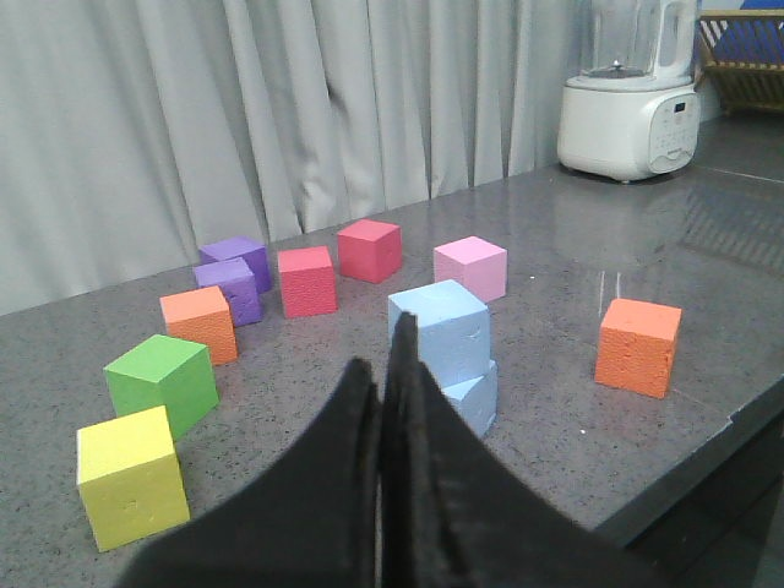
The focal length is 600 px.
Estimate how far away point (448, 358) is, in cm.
45.1
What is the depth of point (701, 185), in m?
1.060
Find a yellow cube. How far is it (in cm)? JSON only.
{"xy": [129, 478], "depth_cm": 39.8}
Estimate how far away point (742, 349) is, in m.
0.589
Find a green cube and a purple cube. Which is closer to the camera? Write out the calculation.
Green cube: at (167, 370), depth ≈ 49.8 cm
Purple cube: at (233, 276), depth ≈ 66.9 cm
Compare the depths: 49.8 < 66.9
Closer to the camera: green cube
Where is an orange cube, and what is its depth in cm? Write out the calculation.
Pixel: (638, 337)
Edge pixels: (628, 388), (645, 301)
Size in the image = sqrt((645 - 628)^2 + (388 - 301)^2) = 89 px
True size ≈ 8.2 cm
Distance from the camera = focal length * true size / size in the image = 600 * 8.2 / 89 = 55.3 cm
